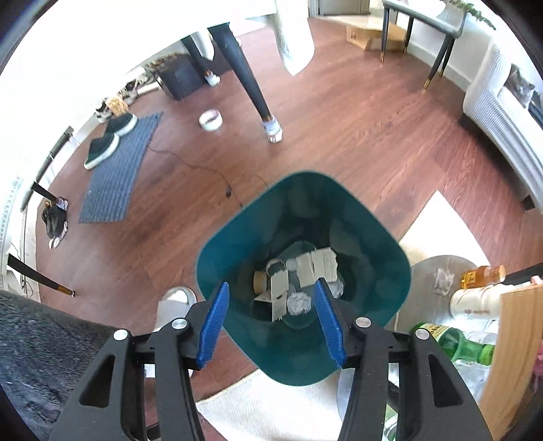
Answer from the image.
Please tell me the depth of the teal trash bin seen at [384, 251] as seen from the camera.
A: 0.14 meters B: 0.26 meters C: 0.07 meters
B
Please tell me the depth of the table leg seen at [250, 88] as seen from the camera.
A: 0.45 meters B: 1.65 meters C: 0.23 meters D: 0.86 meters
A
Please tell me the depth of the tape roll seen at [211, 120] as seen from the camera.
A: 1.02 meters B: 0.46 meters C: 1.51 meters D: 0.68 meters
D
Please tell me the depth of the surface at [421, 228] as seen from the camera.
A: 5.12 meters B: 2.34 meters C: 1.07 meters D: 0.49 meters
D
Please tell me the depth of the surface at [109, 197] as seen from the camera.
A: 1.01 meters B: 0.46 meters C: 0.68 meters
C
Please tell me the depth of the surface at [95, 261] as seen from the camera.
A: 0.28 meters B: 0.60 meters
B
